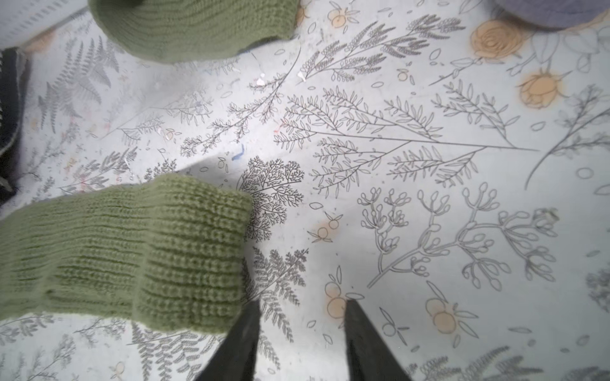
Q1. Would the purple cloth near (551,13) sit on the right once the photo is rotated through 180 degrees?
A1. no

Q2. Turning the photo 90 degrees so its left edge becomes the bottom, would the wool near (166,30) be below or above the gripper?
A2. below

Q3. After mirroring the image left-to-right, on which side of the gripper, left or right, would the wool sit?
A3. right

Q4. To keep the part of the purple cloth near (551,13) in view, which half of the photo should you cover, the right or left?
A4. left

